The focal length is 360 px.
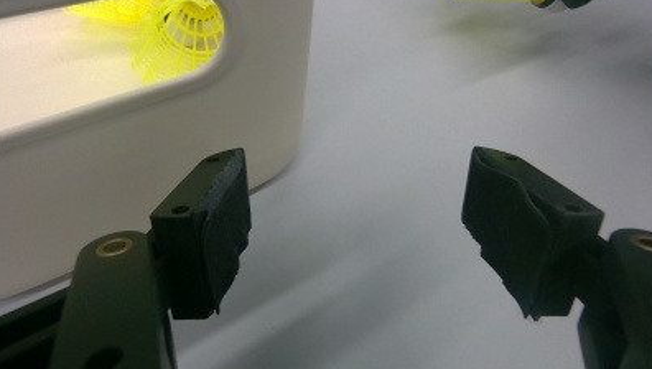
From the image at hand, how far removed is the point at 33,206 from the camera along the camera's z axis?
109 mm

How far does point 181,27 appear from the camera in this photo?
0.22 m

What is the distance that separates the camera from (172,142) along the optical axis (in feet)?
0.39

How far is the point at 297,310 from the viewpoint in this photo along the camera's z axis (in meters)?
0.15

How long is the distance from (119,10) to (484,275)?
0.867 ft

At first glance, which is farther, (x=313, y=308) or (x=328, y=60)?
(x=328, y=60)

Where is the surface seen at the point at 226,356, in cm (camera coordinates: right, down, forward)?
(-3.9, 6.7, 13.9)

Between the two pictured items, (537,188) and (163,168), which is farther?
(163,168)

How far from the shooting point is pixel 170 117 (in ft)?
0.36

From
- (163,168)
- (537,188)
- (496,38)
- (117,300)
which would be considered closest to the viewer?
(117,300)

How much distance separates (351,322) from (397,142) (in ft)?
0.35

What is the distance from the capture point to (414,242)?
6.85 inches

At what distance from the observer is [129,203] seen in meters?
0.13

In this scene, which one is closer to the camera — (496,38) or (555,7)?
(555,7)

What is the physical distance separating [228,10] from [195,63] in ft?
0.49

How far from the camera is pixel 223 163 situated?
95 millimetres

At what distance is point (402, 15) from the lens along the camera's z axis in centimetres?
29.1

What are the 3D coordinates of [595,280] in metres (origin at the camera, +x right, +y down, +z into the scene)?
(0.053, 0.019, 0.068)

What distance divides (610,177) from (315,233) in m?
0.18

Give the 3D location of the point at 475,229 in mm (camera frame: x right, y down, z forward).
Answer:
(42, 13, 99)

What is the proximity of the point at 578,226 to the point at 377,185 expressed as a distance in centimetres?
12.4

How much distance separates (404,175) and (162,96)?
0.434 ft

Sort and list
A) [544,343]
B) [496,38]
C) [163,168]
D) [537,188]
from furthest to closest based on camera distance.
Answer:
[496,38] > [544,343] > [163,168] > [537,188]
